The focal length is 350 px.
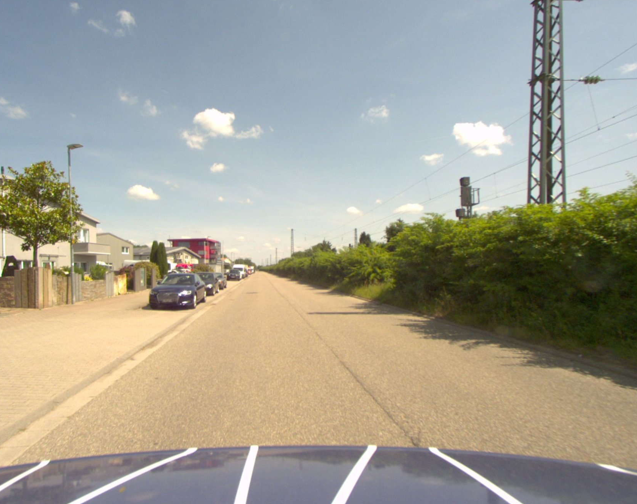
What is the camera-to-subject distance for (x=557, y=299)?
24.4 feet

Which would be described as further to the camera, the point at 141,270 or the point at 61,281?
the point at 141,270

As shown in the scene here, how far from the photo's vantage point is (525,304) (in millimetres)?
8075

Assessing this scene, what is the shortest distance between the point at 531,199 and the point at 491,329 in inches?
197

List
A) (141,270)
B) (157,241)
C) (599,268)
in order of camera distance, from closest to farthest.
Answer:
1. (599,268)
2. (141,270)
3. (157,241)

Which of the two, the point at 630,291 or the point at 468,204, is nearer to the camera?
the point at 630,291

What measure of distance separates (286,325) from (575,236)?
261 inches

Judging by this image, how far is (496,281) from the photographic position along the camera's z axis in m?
8.85

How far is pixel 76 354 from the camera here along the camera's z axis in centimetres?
600

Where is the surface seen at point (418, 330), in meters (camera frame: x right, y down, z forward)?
(2.36, 2.00, 9.22)

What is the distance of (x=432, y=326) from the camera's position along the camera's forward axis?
385 inches

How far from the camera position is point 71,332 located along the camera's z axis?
776 centimetres

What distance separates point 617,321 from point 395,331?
4.03 meters

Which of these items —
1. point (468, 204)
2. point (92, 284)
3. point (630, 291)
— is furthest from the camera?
point (468, 204)

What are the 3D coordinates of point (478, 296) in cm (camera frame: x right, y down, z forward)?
(377, 114, 944)

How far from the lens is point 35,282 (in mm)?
10717

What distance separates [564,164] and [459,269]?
3.89 metres

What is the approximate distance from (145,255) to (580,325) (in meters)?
71.2

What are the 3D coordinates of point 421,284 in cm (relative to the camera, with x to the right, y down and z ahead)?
(313, 110, 1204)

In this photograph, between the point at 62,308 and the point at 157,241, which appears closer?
the point at 62,308

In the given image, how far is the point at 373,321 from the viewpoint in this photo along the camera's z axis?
35.2 ft

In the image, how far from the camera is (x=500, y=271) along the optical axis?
8.17m

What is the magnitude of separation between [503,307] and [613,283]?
225 centimetres
